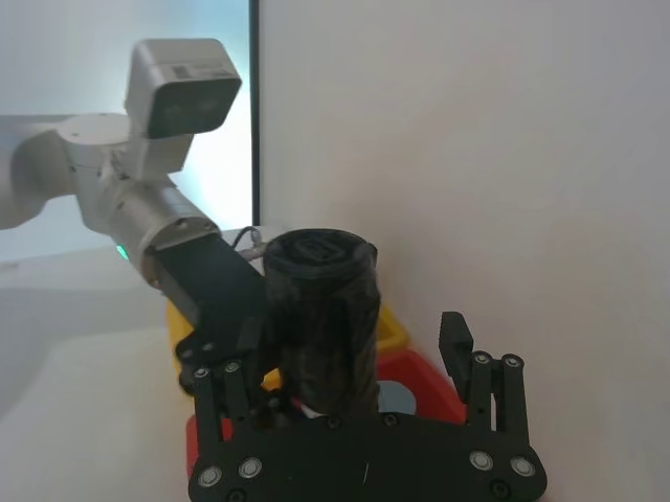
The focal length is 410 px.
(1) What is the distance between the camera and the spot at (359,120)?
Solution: 508 millimetres
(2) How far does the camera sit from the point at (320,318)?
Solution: 160 millimetres
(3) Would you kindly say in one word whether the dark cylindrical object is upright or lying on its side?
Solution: Upright
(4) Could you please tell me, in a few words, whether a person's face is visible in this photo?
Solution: No, there isn't one.
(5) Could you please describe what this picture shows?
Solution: A black gripper and a white robot arm are near a dark cylindrical object, with red and yellow containers below and a pale wall to the right.
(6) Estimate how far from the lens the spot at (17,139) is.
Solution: 288 millimetres
